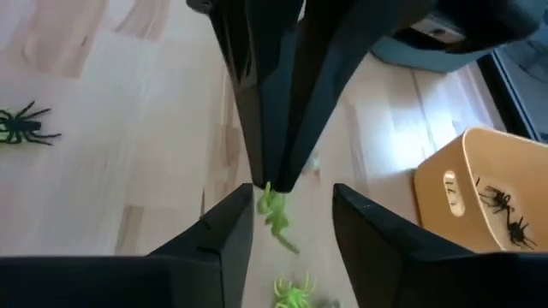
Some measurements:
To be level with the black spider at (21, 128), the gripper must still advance 0.05 meters.
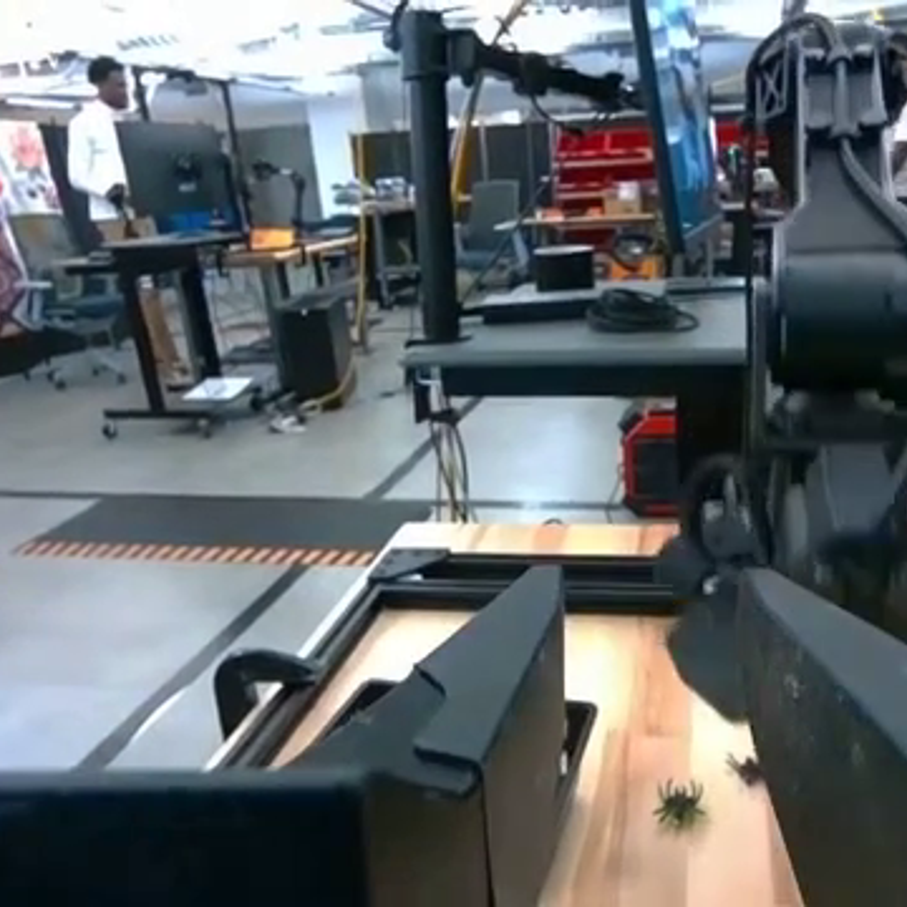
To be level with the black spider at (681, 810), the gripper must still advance 0.28 meters.
